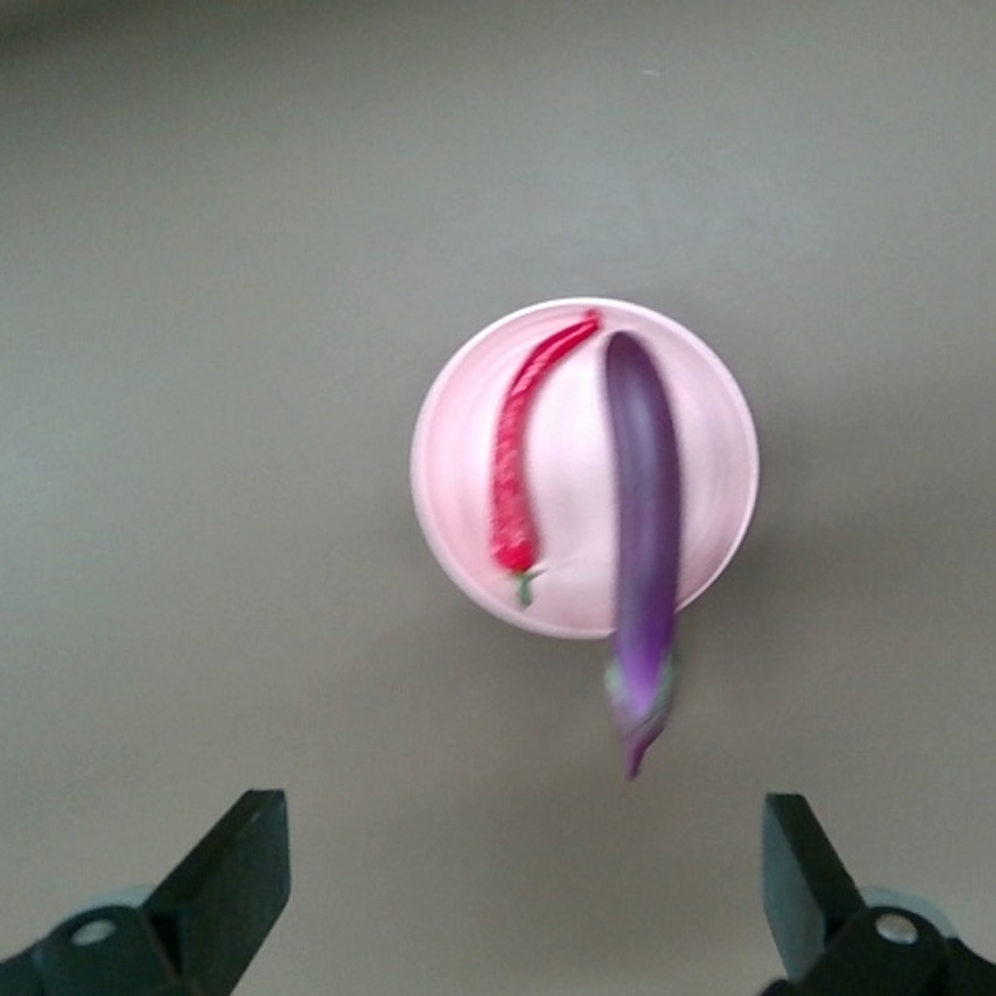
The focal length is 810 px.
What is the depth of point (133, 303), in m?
0.490
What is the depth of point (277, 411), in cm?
49.8
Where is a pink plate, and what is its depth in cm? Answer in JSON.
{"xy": [569, 455], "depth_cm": 48.4}
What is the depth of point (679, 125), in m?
0.450
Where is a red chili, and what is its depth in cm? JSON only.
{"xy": [515, 544], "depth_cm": 47.9}
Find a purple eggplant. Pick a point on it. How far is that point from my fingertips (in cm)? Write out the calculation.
Where the fingertips would meet: pixel (528, 811), depth: about 16.4 cm
Purple eggplant: pixel (648, 486), depth: about 42.7 cm
Ahead = object depth - fingertip depth = 42.7 - 16.4 = 26.3 cm
Right of the fingertips: about 4.7 cm
Down from the fingertips: about -7.3 cm
Straight-line distance = sqrt(ahead^2 + right^2 + down^2) = sqrt(26.3^2 + 4.7^2 + (-7.3)^2) = 27.7 cm
